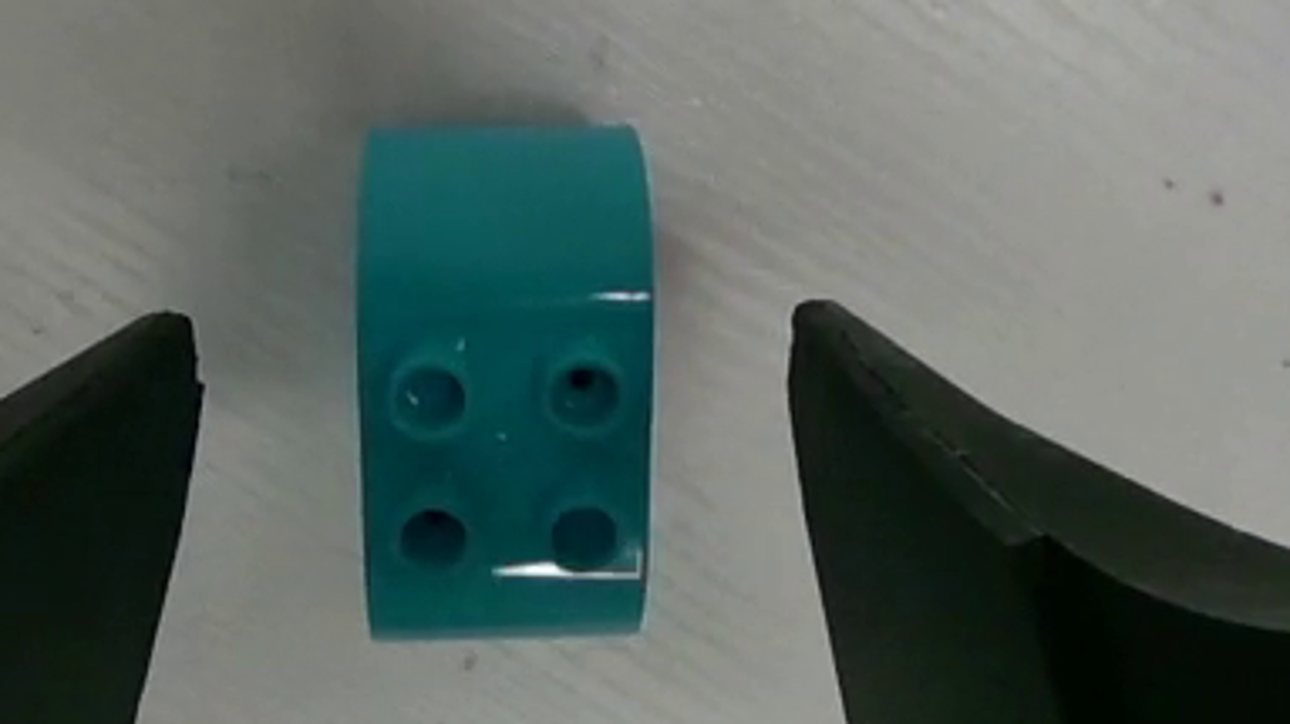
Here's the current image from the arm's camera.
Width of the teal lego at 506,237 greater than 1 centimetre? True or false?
True.
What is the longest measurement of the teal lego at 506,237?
Approximately 5.7 centimetres.
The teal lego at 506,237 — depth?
Approximately 14.3 centimetres.
